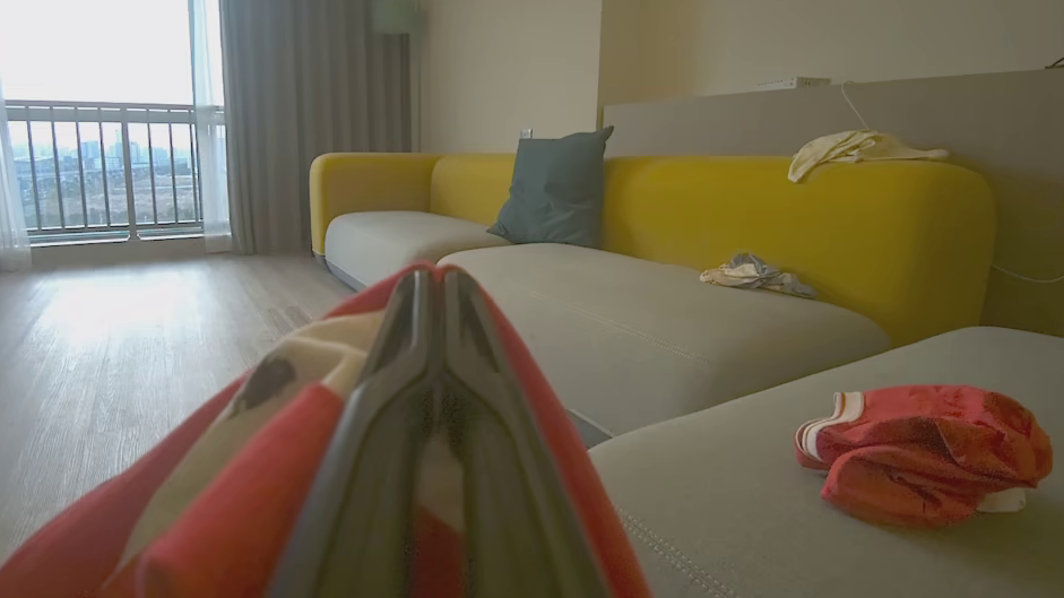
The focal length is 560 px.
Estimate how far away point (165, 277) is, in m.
2.82
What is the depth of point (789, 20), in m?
1.88
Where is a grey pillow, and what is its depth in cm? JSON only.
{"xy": [550, 213], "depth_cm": 192.0}
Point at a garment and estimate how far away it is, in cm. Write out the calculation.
Position in the image: (926, 450)
Endpoints: (923, 386), (923, 526)
Size in the image = 526 - 386 = 140 px
Physical size ≈ 11.9 cm
Depth = focal length · physical size / size in the image = 560 · 11.9 / 140 = 47.6 cm
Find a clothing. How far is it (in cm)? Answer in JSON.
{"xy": [745, 273], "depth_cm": 124.8}
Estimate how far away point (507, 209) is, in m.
2.11
